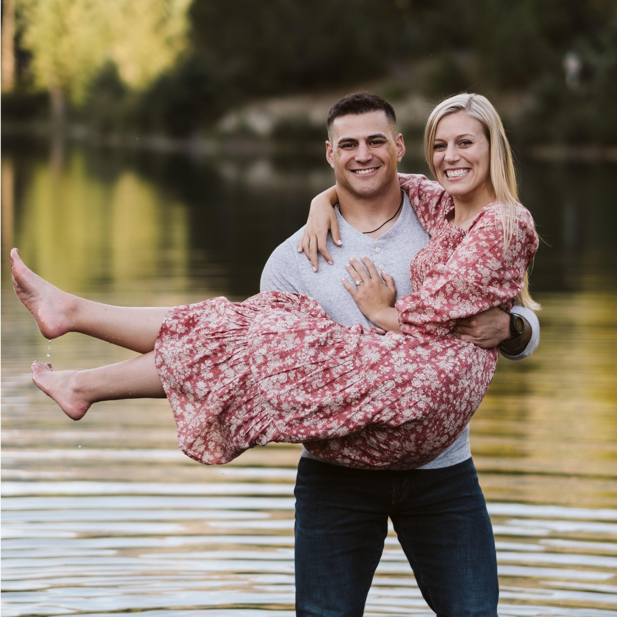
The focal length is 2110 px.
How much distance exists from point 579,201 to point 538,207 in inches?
113

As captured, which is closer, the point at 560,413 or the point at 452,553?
the point at 452,553

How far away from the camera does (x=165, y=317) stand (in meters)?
6.02

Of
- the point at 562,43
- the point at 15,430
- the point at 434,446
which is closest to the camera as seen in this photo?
the point at 434,446

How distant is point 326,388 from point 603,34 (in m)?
64.6

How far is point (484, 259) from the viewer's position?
5.82 meters

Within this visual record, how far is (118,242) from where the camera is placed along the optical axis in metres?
28.6

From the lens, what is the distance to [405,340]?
5.85 m

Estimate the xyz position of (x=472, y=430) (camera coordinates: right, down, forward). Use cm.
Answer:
(96, 72, 1241)

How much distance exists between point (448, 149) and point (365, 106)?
288 millimetres

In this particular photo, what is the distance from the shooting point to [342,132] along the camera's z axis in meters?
6.30

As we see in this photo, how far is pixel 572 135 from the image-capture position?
66687 millimetres

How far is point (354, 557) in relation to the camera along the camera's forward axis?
19.9ft

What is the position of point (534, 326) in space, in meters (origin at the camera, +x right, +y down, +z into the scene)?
(0.67, 0.05, 6.25)

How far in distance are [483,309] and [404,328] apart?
0.76ft

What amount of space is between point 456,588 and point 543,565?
254 centimetres

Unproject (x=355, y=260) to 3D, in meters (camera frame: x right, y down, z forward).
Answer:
(0.14, -0.14, 6.29)

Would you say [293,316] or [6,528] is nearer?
[293,316]

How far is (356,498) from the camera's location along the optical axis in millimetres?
6102

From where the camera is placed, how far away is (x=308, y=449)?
19.9 feet

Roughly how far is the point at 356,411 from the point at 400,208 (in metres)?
1.07

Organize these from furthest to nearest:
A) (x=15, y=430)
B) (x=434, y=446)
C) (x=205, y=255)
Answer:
(x=205, y=255) > (x=15, y=430) > (x=434, y=446)

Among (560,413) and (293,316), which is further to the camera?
(560,413)
